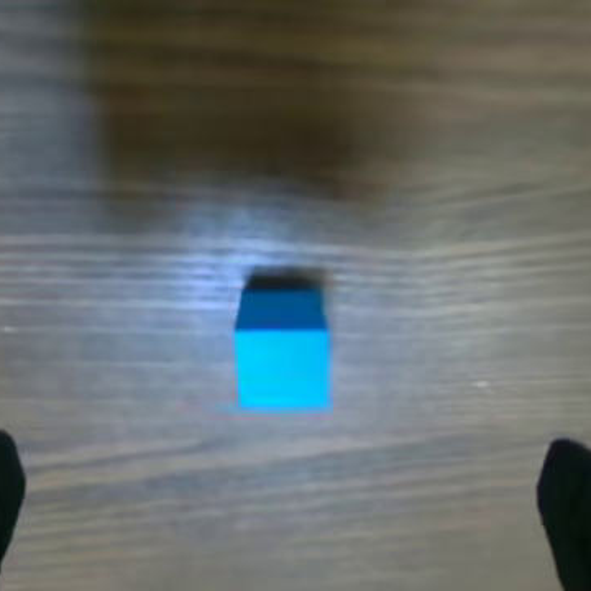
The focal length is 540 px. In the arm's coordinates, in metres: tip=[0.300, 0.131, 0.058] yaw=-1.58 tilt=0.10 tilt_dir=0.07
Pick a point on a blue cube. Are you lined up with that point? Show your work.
Blue cube: at (283, 358)
Going straight down, the gripper lands at: (283, 341)
Error right in the image ≈ 0.000 m
Error up in the image ≈ -0.005 m
Image right, in the arm's axes = (cos(yaw), sin(yaw)) = (cos(-1.58), sin(-1.58)) = (-0.009, -1.000)
Image up, in the arm's axes = (-sin(yaw), cos(yaw)) = (1.000, -0.009)
Move = error right · image right + error up · image up = 0.000 · (-0.009, -1.000) + (-0.005) · (1.000, -0.009) = (-0.005, 0.000) m
Goal = tip + move = (0.300, 0.131) + (-0.005, 0.000) = (0.295, 0.131) m
Distance to move = √((-0.005)² + 0.000²) = 0.005 m
Lined up (within 0.02 m)? 0.005 < 0.02, so yes
